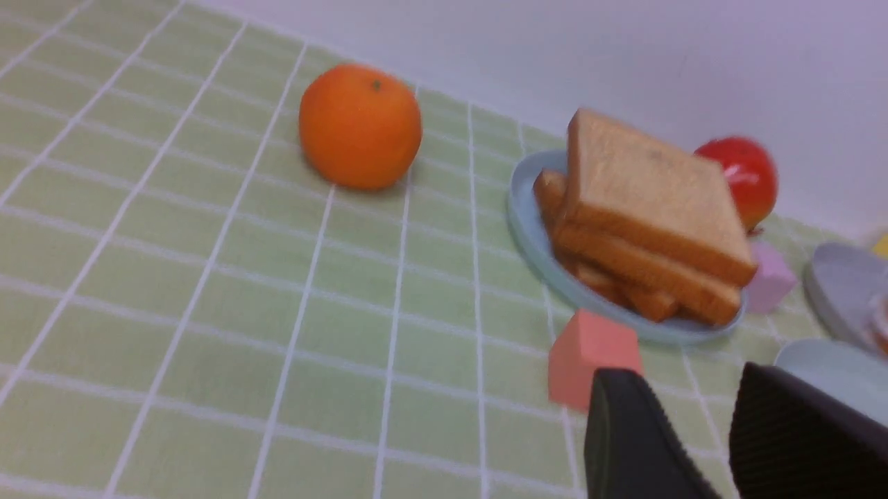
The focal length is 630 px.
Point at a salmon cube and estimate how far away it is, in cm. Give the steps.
Pixel: (583, 346)
Endpoints: (576, 411), (613, 322)
Span in the image = √((613 - 576)² + (411 - 322)²) = 96 px
True span ≈ 4.9 cm
Distance from the camera = focal length · true span / span in the image = 630 · 4.9 / 96 = 32.2 cm
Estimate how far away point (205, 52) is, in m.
0.45
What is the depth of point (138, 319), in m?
0.26
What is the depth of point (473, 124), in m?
0.53
